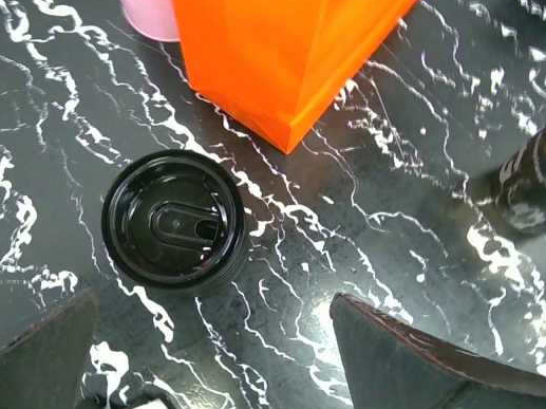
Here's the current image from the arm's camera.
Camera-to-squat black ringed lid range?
Its depth is about 10.7 inches.
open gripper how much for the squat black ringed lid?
Probably around 3.5 inches.
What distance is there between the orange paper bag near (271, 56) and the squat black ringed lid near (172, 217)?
I'd say 4.6 inches.
